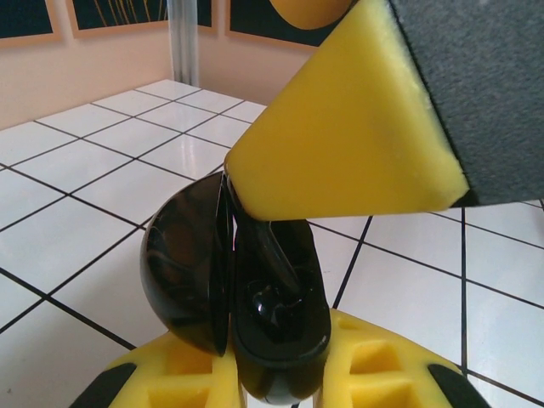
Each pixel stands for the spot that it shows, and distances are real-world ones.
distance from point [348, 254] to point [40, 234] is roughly 11.5 inches
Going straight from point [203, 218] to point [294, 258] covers 1.0 inches.
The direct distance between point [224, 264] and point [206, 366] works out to 0.8 inches.
